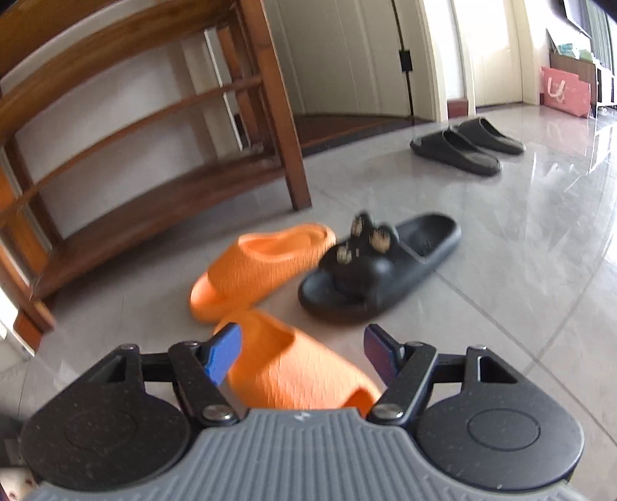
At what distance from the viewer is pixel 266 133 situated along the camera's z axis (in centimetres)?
60.1

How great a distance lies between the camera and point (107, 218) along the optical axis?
1.998 ft

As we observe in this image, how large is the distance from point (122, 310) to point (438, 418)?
1.839 feet

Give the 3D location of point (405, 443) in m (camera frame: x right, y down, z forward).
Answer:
(0.020, 0.037, 0.046)

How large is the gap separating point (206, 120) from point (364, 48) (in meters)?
0.807

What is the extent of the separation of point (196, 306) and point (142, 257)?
31.1cm

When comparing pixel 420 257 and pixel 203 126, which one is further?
pixel 203 126

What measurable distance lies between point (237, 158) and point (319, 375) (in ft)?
1.916

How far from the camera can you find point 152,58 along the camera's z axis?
0.518 metres

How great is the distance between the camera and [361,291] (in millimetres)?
331

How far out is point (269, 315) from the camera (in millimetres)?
382

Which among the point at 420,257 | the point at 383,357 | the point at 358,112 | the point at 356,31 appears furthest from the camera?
the point at 358,112

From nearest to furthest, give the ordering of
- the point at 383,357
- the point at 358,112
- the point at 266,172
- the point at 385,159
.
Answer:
1. the point at 383,357
2. the point at 266,172
3. the point at 385,159
4. the point at 358,112

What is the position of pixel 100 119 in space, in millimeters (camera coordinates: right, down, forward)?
(-529, -363, 537)

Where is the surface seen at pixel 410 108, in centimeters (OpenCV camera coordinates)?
(44.1, -63.6, 103.1)

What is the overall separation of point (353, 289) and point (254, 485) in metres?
0.306

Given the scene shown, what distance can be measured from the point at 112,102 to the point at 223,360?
0.771 meters

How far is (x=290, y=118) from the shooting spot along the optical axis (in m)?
0.468

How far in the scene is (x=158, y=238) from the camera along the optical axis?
0.651 metres

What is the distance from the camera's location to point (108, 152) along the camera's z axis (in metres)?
0.594

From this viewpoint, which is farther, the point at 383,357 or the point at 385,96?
the point at 385,96

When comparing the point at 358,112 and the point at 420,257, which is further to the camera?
the point at 358,112

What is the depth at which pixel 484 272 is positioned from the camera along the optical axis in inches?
13.73
